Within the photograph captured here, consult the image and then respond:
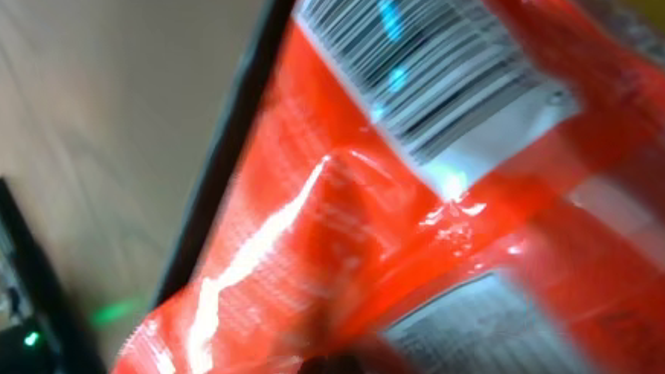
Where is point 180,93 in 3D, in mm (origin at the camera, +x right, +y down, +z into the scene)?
(-81, -49, 264)

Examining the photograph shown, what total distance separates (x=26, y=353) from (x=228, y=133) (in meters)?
0.33

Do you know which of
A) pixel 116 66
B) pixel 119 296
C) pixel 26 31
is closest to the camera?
pixel 116 66

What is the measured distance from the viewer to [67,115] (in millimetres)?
376

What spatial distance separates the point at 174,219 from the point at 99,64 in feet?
0.39

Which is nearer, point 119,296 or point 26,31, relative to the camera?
point 119,296

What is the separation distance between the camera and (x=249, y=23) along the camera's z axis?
218 millimetres

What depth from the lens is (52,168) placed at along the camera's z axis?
41.7 centimetres

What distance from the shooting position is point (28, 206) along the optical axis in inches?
19.11

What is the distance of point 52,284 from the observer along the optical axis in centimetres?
46.8

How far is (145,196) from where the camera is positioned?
0.31 meters

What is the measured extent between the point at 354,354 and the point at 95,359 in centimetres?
41.9

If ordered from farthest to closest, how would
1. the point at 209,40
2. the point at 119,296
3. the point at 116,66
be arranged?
the point at 119,296
the point at 116,66
the point at 209,40

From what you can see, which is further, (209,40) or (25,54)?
(25,54)

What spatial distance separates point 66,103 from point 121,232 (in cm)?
11.2

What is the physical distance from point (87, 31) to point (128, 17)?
0.190 feet

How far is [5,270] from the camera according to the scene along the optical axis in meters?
0.48

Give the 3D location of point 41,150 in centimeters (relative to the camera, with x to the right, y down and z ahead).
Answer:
(-25.4, -3.2, 42.8)

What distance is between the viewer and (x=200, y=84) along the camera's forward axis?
9.86 inches

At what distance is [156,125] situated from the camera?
0.941ft

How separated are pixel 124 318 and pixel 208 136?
194mm

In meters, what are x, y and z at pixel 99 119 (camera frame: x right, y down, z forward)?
(-0.159, -0.046, 0.337)
